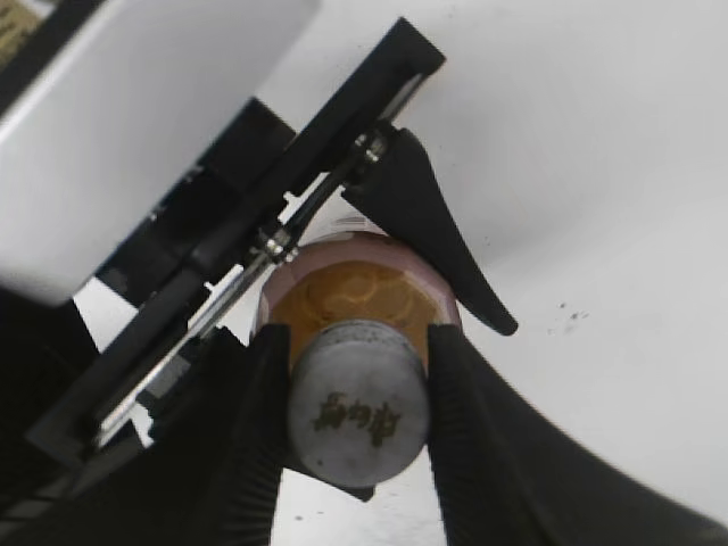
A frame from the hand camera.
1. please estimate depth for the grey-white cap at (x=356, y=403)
10.7 centimetres
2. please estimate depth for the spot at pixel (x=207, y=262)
13.2 centimetres
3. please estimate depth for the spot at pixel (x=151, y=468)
7.1 centimetres
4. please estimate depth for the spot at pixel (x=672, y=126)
31.7 centimetres
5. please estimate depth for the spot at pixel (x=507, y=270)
32.7 centimetres
